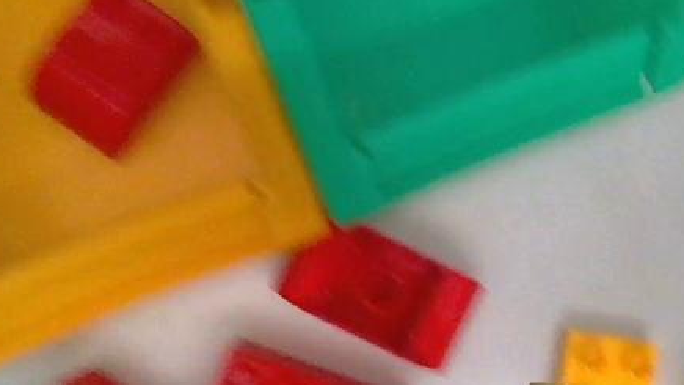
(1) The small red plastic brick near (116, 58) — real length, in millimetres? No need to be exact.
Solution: 45mm
